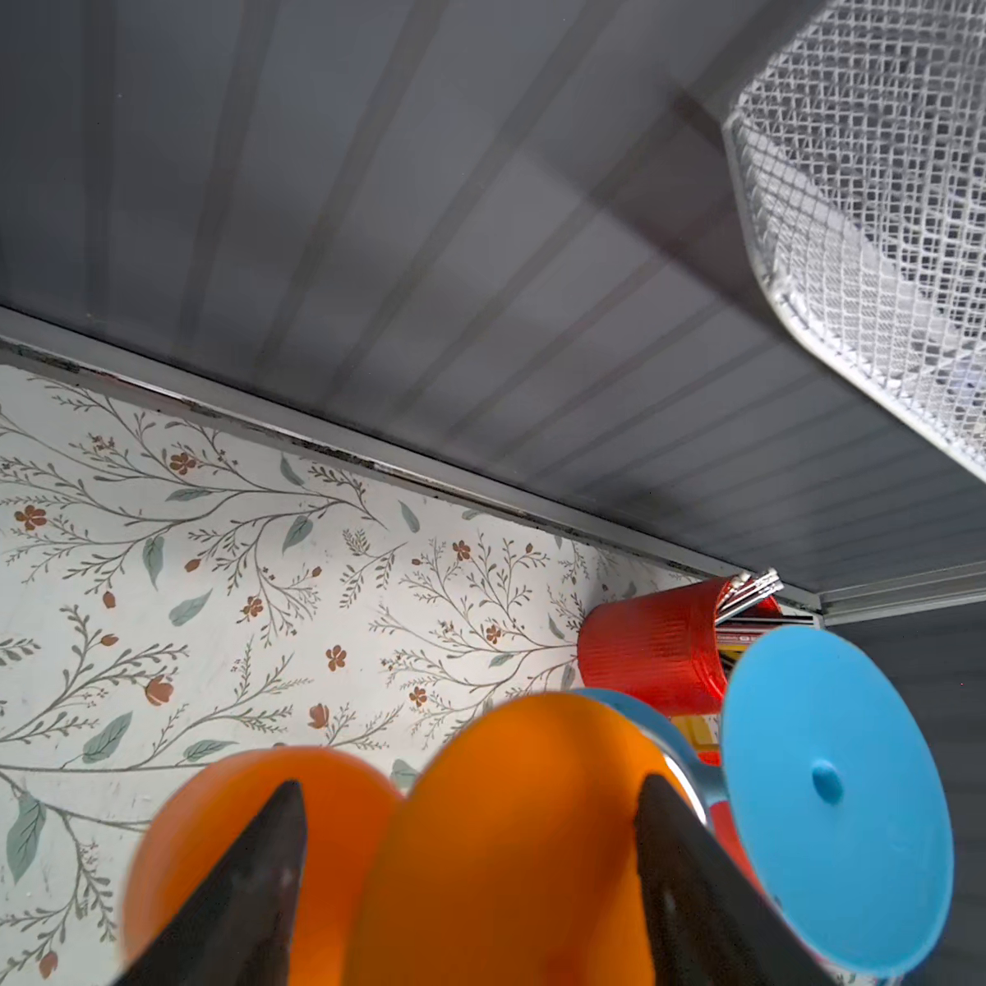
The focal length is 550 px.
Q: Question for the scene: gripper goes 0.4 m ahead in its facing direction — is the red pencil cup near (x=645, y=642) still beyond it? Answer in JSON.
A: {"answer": false}
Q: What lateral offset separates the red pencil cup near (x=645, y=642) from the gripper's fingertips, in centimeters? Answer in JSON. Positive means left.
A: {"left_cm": -15.8}
